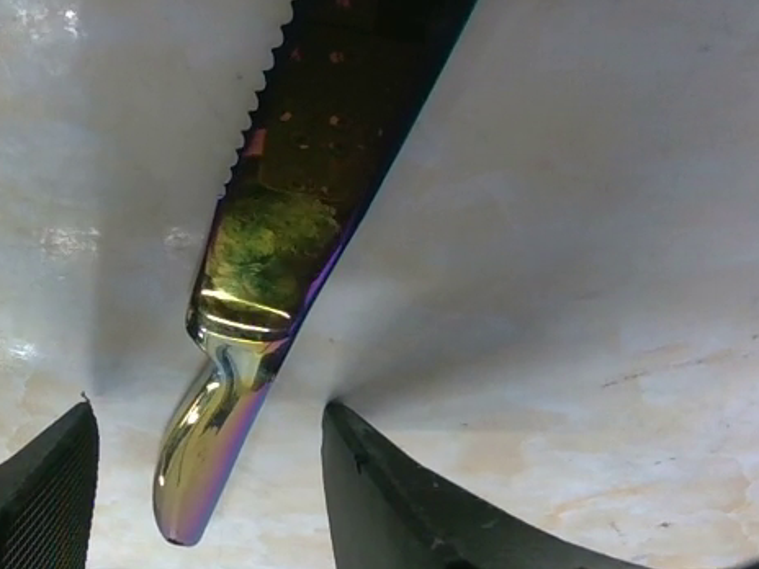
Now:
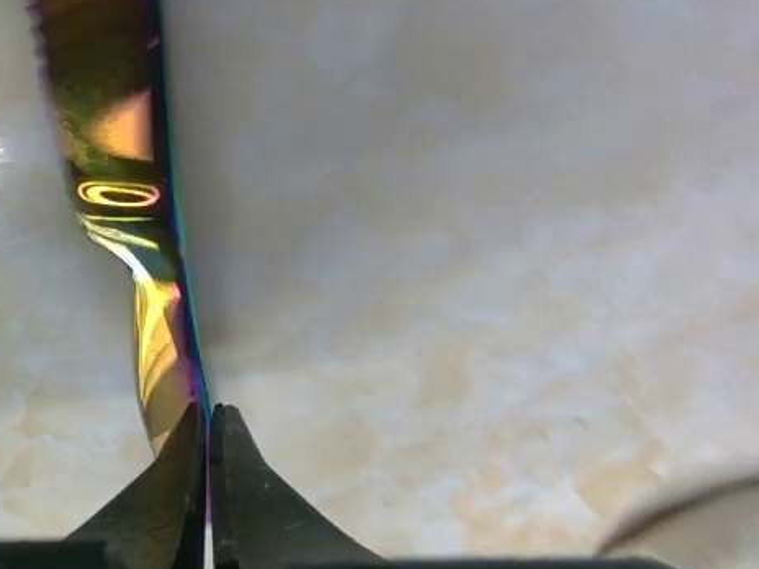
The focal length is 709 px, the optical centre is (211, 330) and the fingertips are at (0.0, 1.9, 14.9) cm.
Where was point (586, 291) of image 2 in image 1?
[695, 406]
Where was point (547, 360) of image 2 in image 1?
[631, 463]
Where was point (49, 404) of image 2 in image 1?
[46, 390]
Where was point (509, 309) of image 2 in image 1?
[586, 406]
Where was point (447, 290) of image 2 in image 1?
[505, 374]
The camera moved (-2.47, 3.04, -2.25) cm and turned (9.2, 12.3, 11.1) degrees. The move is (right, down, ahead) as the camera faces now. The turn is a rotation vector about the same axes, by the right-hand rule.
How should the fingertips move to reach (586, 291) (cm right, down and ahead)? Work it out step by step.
In image 1: (695, 406)
Lens distortion: small
Without the rotation = (695, 406) rotated by (-9.2, -12.3, -11.1) degrees = (520, 435)
Shift in y = 435 − 291 = 144 px
Pixels from centre = 435 − 330 = 105 px
Depth = (focal length × move down − pixels from centre × move ahead) ÷ shift = (709 × 3.04 − 105 × (-2.25)) ÷ 144 = (2155.36 − (-236.25)) ÷ 144 = 2391.61 ÷ 144 = 16.6 cm
Right of the camera = (x − centre x) × depth ÷ focal length = (586 − 211) × 16.6 ÷ 709 = 8.8 cm
Down from the camera = (y − centre y) × depth ÷ focal length = (291 − 330) × 16.6 ÷ 709 = -0.9 cm
Offset = (right, down, depth) − fingertips = (8.8, -0.9, 16.6) − (0.0, 1.9, 14.9) = (8.8, -2.8, 1.7) cm
Between the fingers? no
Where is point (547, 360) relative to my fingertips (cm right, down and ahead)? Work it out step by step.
In image 1: (631, 463)
Lens distortion: small
Without the rotation = (631, 463) rotated by (-9.2, -12.3, -11.1) degrees = (483, 500)
Shift in y = 500 − 360 = 140 px
Pixels from centre = 500 − 330 = 170 px
Depth = (focal length × move down − pixels from centre × move ahead) ÷ shift = (709 × 3.04 − 170 × (-2.25)) ÷ 140 = (2155.36 − (-382.5)) ÷ 140 = 2537.86 ÷ 140 = 18.1 cm
Right of the camera = (x − centre x) × depth ÷ focal length = (547 − 211) × 18.1 ÷ 709 = 8.6 cm
Down from the camera = (y − centre y) × depth ÷ focal length = (360 − 330) × 18.1 ÷ 709 = 0.8 cm
Offset = (right, down, depth) − fingertips = (8.6, 0.8, 18.1) − (0.0, 1.9, 14.9) = (8.6, -1.1, 3.2) cm
Between the fingers? no
